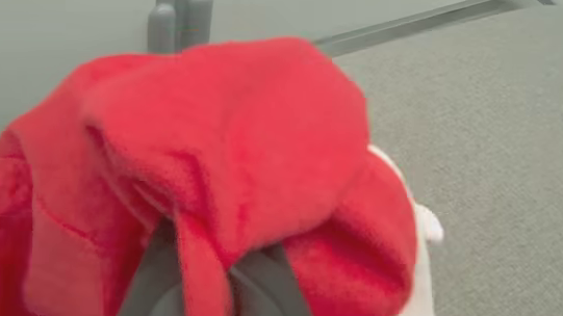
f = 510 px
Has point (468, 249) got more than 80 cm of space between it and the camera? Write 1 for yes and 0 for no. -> 0
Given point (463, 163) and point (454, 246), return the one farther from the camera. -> point (463, 163)
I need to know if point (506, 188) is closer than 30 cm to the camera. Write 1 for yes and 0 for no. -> 0
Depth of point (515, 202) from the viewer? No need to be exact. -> 40 cm
